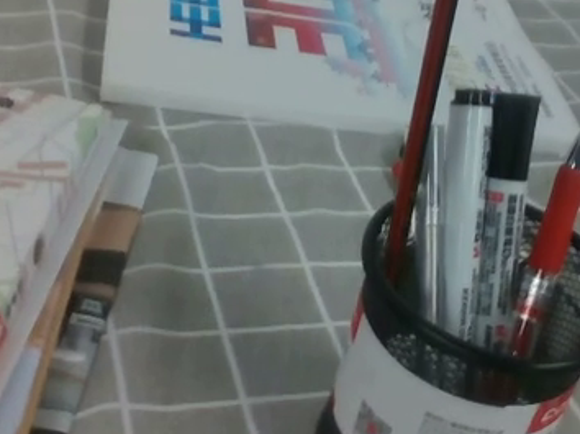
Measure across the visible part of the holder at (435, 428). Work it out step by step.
Actual span: about 7.4 cm
Edges: (346, 354), (566, 407)
Apparent span = sqrt((566 - 346)^2 + (407 - 354)^2) = 226 px
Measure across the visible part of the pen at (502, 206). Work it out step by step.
Actual span: about 8.0 cm
Edges: (484, 345), (517, 95)
Apparent span = sqrt((517 - 484)^2 + (345 - 95)^2) = 252 px
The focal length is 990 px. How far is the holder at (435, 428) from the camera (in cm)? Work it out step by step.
Depth = focal length * actual span / apparent span = 990 * 7.4 / 226 = 32.4 cm
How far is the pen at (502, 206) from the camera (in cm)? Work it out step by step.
Depth = focal length * actual span / apparent span = 990 * 8.0 / 252 = 31.4 cm
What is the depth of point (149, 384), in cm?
38.9
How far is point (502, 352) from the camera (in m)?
0.31
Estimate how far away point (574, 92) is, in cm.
65.6
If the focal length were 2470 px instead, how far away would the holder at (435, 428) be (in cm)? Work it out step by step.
Depth = focal length * actual span / apparent span = 2470 * 7.4 / 226 = 80.9 cm
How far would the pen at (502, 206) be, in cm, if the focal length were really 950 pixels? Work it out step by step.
Depth = focal length * actual span / apparent span = 950 * 8.0 / 252 = 30.2 cm
